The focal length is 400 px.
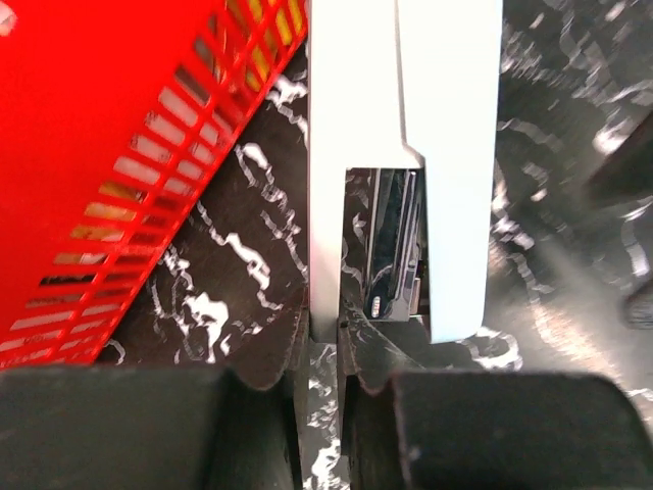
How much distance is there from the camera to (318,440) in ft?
0.930

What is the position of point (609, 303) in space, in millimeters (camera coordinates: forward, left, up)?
(253, -181, -35)

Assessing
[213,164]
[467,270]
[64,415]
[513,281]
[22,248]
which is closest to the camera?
[64,415]

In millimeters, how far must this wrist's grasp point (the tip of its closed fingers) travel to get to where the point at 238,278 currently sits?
175

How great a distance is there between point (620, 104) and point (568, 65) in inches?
1.70

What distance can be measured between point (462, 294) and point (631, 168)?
108mm

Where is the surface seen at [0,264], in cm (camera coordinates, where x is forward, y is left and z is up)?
(18.8, 15.6, -0.8)

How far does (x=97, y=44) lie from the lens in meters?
0.167

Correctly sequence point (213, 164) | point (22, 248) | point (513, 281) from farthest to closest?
1. point (213, 164)
2. point (513, 281)
3. point (22, 248)

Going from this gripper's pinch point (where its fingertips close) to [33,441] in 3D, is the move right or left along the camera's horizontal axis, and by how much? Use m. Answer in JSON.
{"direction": "left", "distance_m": 0.021}

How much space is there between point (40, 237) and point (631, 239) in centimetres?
34.5

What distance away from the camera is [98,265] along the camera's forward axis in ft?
0.825

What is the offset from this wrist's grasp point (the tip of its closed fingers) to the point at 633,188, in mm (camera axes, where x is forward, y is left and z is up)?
(15, -130, 45)

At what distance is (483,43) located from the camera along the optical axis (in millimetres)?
78

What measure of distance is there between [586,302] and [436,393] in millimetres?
273

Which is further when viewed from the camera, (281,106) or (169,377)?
(281,106)

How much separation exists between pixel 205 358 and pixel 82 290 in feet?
0.338

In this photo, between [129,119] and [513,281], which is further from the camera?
[513,281]

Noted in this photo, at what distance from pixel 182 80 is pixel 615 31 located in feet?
0.946

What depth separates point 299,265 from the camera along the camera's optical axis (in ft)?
0.986

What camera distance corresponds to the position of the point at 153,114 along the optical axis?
0.222m

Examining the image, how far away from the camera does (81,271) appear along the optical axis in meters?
0.239

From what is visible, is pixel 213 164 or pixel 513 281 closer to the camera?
pixel 513 281

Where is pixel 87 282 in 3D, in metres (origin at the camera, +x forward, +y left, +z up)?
(0.253, 0.155, -0.022)

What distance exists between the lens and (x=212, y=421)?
3.7 centimetres

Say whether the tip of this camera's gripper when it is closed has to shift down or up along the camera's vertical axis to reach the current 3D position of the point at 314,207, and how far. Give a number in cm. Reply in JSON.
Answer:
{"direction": "up", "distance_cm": 2.9}

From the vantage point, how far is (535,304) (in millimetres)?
262
